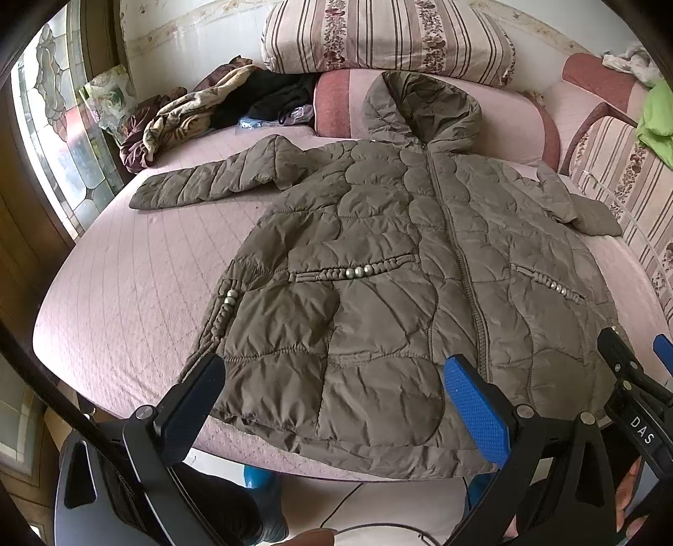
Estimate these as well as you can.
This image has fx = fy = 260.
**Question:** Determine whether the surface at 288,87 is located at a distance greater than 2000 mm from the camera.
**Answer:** No.

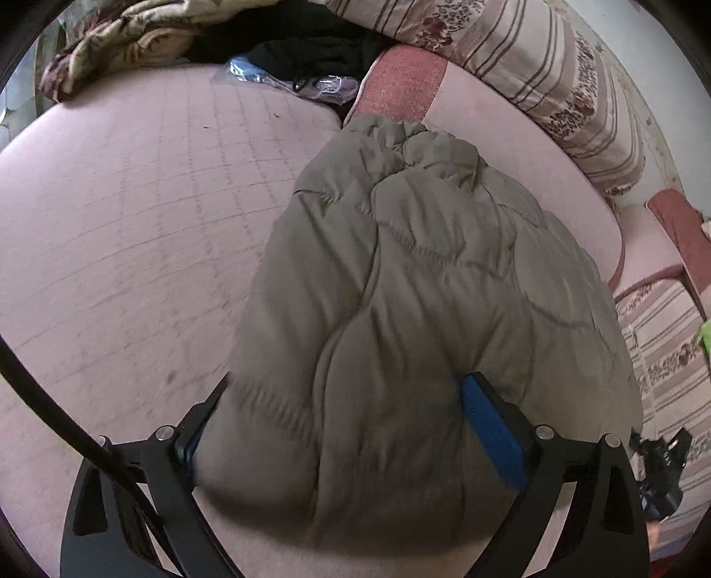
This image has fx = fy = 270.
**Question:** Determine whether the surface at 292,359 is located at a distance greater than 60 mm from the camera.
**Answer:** Yes.

